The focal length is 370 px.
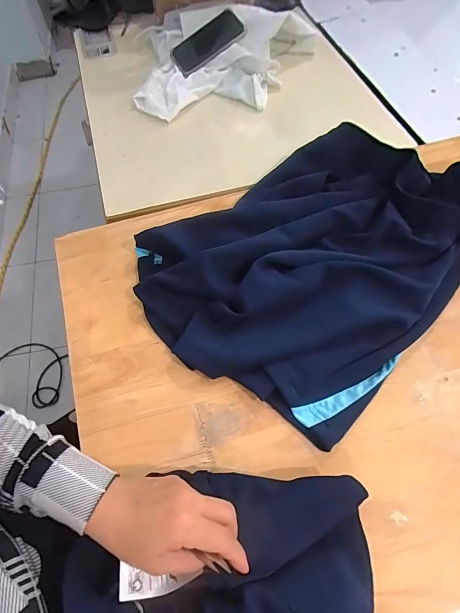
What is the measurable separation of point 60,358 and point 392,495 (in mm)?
1098

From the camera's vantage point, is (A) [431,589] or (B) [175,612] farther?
(A) [431,589]

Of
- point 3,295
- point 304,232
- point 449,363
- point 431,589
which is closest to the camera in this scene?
point 431,589

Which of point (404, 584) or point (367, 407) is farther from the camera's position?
point (367, 407)

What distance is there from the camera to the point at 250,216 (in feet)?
1.690

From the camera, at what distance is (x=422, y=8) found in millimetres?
1006

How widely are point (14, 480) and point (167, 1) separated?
1.018 m

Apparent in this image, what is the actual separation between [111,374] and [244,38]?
0.746m

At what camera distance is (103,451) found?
1.254ft

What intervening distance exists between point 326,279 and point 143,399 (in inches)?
10.52

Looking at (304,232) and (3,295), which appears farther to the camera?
(3,295)

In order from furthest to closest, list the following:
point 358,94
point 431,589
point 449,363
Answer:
point 358,94, point 449,363, point 431,589

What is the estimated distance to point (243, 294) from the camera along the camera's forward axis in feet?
1.479

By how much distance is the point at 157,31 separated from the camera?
806mm

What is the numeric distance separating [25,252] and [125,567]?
1376 mm

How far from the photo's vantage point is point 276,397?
41.3 centimetres

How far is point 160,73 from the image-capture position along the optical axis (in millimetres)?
740

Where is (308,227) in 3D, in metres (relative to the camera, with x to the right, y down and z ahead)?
(0.106, -0.107, 0.518)

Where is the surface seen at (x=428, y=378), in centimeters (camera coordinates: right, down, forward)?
(22.6, 8.4, 44.0)

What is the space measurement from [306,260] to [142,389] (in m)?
0.259

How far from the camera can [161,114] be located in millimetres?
695

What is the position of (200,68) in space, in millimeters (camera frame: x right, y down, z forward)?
(-63, -478, 749)

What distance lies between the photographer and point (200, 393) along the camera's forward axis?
420mm
